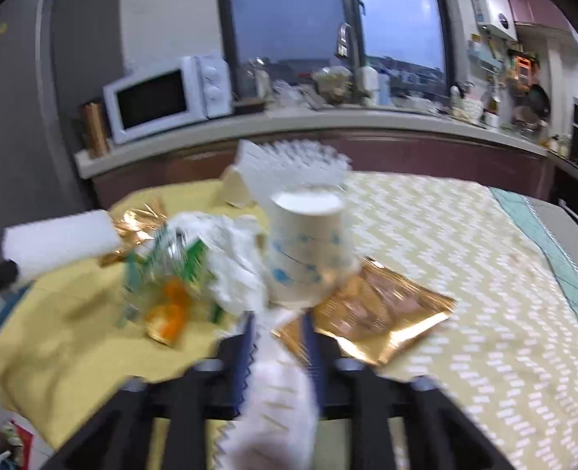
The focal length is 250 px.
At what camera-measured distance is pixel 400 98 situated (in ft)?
3.618

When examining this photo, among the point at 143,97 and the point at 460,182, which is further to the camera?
the point at 143,97

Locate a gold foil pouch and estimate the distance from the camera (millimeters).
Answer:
(377,313), 159 millimeters

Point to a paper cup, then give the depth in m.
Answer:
(306,252), 0.164 m

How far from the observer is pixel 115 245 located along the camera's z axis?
0.172 m

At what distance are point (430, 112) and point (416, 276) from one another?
4.049 ft

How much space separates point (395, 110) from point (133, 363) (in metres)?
1.304

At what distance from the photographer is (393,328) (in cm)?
14.7

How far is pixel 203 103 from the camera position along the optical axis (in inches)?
28.75

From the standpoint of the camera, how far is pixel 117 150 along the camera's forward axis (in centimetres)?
63.4

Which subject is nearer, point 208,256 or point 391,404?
point 391,404

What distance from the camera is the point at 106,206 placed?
2.157ft

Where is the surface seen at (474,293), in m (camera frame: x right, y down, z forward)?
(0.168, 0.048, 0.174)

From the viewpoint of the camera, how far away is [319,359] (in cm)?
8.3

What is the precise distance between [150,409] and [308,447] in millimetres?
90

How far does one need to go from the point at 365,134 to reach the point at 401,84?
983mm

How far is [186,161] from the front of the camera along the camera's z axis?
65.0cm

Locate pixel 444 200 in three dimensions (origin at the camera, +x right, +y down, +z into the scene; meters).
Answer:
(0.232, -0.056, 0.318)

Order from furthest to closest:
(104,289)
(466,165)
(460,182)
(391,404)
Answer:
(466,165)
(460,182)
(104,289)
(391,404)
